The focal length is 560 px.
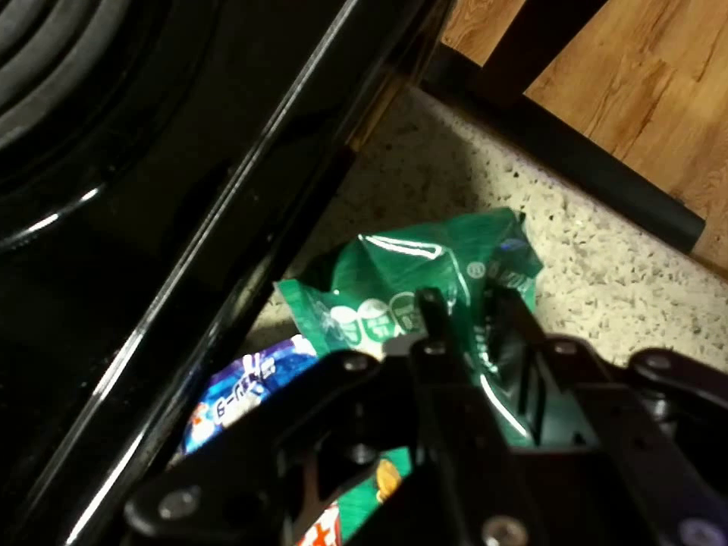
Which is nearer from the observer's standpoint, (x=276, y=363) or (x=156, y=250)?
(x=156, y=250)

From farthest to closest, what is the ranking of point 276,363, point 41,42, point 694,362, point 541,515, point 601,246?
1. point 601,246
2. point 276,363
3. point 41,42
4. point 694,362
5. point 541,515

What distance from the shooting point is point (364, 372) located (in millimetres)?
118

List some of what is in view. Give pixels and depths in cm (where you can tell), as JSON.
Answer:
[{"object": "crinkly green packet", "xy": [398, 266], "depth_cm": 17.2}, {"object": "blue-purple packet", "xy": [254, 390]}]

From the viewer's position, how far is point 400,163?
0.791 ft

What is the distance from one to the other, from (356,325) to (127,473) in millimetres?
82

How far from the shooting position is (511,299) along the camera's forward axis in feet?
0.527

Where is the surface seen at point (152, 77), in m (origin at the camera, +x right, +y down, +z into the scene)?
(-0.068, -0.063, 0.180)

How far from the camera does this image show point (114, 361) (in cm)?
16.9

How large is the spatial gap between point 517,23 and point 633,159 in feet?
1.733

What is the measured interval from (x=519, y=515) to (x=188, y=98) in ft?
0.527

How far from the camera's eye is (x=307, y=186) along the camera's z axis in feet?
0.589

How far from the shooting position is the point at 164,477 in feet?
0.292

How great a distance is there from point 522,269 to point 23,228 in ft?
0.514

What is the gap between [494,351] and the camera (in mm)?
167

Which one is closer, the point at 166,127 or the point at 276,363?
the point at 166,127

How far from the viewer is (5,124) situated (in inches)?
6.58

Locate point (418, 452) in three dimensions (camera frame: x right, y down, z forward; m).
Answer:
(0.011, 0.035, 0.107)
